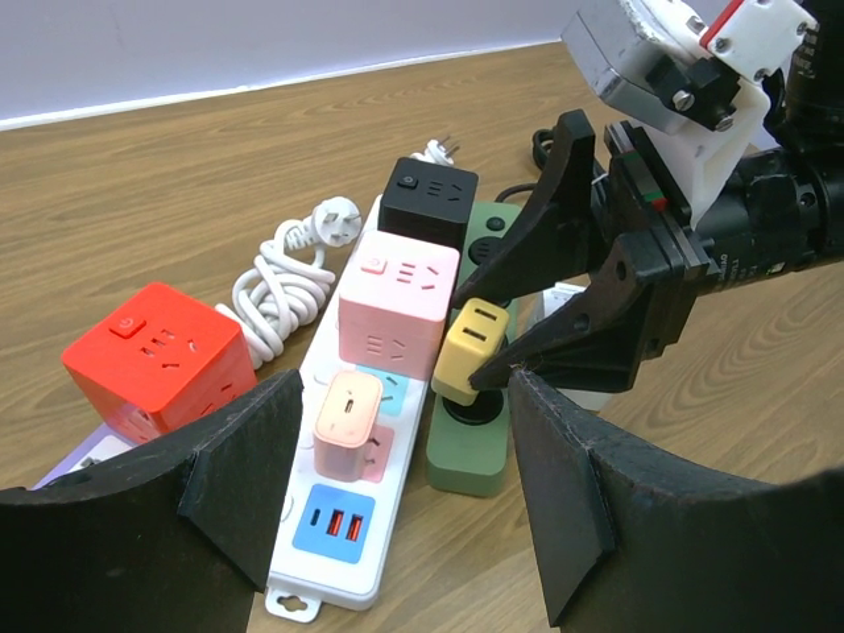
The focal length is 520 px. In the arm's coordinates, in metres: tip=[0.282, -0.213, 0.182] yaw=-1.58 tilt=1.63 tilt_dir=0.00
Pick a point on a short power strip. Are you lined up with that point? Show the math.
Short power strip: at (335, 530)
Spot straight below the gripper: (378, 550)
Error right in the image ≈ -0.022 m
Error up in the image ≈ 0.009 m
Image right, in the arm's axes = (cos(yaw), sin(yaw)) = (cos(-1.58), sin(-1.58)) = (-0.009, -1.000)
Image up, in the arm's axes = (-sin(yaw), cos(yaw)) = (1.000, -0.009)
Move = error right * image right + error up * image up = -0.022 * (-0.009, -1.000) + 0.009 * (1.000, -0.009) = (0.009, 0.022) m
New position = tip + move = (0.282, -0.213) + (0.009, 0.022) = (0.291, -0.191) m
Distance to move = sqrt(0.009^2 + 0.022^2) = 0.024 m
Lined up (within 0.02 m)? 0.024 >= 0.02, so no
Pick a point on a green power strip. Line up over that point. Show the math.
Green power strip: at (467, 451)
Spot straight below the gripper: (378, 550)
Error right in the image ≈ 0.047 m
Error up in the image ≈ 0.055 m
Image right, in the arm's axes = (cos(yaw), sin(yaw)) = (cos(-1.58), sin(-1.58)) = (-0.009, -1.000)
Image up, in the arm's axes = (-sin(yaw), cos(yaw)) = (1.000, -0.009)
Move = error right * image right + error up * image up = 0.047 * (-0.009, -1.000) + 0.055 * (1.000, -0.009) = (0.055, -0.047) m
New position = tip + move = (0.282, -0.213) + (0.055, -0.047) = (0.337, -0.260) m
Distance to move = sqrt(0.055^2 + (-0.047)^2) = 0.072 m
Lined up already (within 0.02 m)? 0.072 >= 0.02, so no
